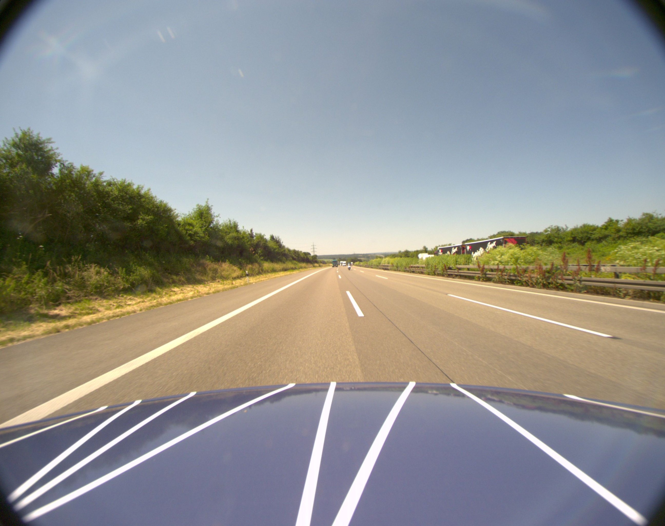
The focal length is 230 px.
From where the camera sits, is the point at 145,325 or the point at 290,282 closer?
the point at 145,325

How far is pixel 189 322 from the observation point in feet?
23.2

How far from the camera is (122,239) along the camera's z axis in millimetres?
15668

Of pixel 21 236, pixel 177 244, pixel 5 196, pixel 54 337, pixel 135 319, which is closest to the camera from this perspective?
pixel 54 337

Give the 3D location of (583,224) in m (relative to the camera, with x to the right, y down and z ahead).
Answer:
(36.24, -5.98, 33.91)

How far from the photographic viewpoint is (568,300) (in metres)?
9.35

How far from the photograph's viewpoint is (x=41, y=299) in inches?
319

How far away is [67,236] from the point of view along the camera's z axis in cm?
1182

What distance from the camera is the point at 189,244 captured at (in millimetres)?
21855

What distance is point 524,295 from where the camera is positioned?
425 inches

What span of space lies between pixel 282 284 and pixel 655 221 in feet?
139

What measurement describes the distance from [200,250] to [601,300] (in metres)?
28.4

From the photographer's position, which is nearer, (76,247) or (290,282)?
(76,247)

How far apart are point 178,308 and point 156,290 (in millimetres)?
5264

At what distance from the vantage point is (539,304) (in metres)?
8.45

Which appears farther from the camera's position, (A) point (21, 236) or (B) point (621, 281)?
(A) point (21, 236)

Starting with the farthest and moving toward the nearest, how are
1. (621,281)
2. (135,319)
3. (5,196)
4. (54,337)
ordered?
(5,196) → (621,281) → (135,319) → (54,337)

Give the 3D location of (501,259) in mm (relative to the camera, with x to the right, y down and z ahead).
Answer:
(10719, -393, 14949)

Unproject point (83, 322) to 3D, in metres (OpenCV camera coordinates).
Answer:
(-8.08, 1.81, 7.52)

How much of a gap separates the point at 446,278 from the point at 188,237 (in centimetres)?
2424

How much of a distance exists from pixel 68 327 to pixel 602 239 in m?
51.0

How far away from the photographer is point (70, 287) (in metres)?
9.45

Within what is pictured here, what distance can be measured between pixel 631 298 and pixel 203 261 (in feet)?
86.0
